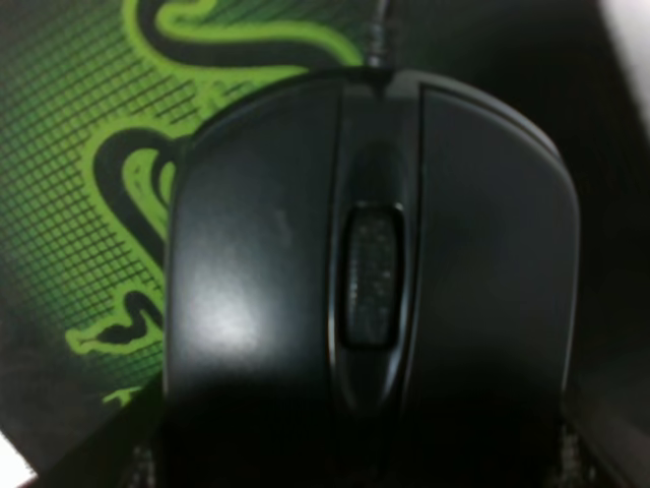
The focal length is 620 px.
### Please tell me the depth of point x=67, y=134 as seen from the camera.
I'd estimate 18.3 centimetres.

### Please tell me the depth of point x=595, y=116 as seen from the camera.
I'd estimate 16.3 centimetres.

### Please tell me the depth of point x=38, y=127 as seen from the camera.
I'd estimate 18.3 centimetres.

### Please tell me the depth of point x=404, y=57 as seen from the camera.
I'd estimate 16.2 centimetres.

### Please tell me the depth of point x=58, y=275 as seen from the camera.
I'd estimate 20.4 centimetres.

### Please tell me the depth of point x=399, y=48 as seen from the camera.
I'd estimate 16.1 centimetres.

### Give me the direct distance from point x=67, y=134 to point x=399, y=48.
About 9.9 centimetres apart.

### Is point x=624, y=359 in excess of 40 centimetres from the lens? Write 1 for yes and 0 for no.
0

